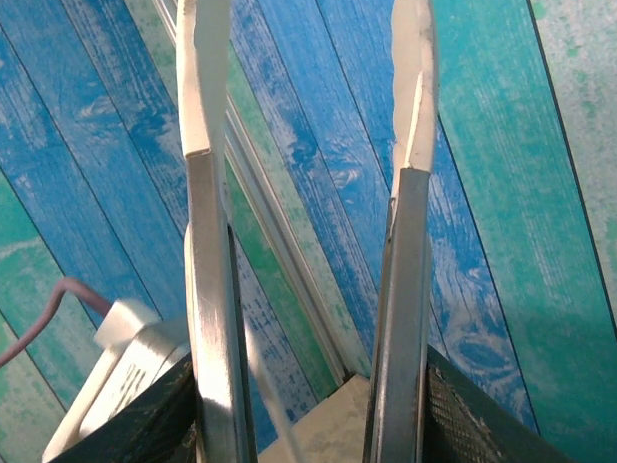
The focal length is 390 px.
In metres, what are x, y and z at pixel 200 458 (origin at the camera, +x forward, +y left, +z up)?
(0.074, 0.020, -0.043)

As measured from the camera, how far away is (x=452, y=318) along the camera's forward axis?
446 millimetres

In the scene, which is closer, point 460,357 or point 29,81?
point 460,357

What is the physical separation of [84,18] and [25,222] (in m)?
0.293

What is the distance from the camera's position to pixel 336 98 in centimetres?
43.6

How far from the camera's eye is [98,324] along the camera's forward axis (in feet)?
1.788

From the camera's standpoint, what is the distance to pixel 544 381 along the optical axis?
1.236ft

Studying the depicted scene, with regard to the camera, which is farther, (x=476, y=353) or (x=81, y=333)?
(x=81, y=333)

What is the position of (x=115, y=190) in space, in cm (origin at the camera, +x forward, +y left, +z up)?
(55.8, 27.7, 5.9)

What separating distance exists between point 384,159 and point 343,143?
0.063 meters

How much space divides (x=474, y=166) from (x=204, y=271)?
310mm

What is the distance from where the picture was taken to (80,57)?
1.761 feet

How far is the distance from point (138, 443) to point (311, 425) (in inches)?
24.36

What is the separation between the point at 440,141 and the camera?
0.352 meters

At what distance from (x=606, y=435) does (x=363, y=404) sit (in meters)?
0.328

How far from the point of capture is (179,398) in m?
0.071

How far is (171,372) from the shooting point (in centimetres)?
7.7

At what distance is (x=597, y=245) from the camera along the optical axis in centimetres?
28.2

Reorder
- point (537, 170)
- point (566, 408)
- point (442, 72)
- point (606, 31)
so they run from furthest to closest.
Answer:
point (566, 408), point (442, 72), point (537, 170), point (606, 31)

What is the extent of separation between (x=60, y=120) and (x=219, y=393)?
0.582 meters

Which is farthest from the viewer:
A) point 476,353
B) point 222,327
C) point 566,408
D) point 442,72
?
point 476,353

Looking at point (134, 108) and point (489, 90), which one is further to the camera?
point (134, 108)

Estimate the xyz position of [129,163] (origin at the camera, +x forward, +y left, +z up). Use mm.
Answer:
(568, 261, 99)
